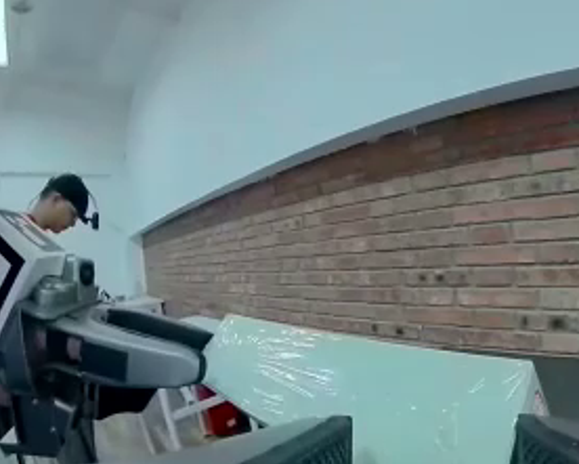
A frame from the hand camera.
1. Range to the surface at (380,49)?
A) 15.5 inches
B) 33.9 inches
B)
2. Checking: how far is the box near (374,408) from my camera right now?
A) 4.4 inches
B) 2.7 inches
A)
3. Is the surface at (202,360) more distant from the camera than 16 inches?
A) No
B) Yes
A)
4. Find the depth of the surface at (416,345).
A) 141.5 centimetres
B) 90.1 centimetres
B)
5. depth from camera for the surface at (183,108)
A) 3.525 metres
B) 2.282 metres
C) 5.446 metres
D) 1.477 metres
B)
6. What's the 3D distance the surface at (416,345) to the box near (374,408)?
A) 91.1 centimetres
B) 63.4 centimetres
A)
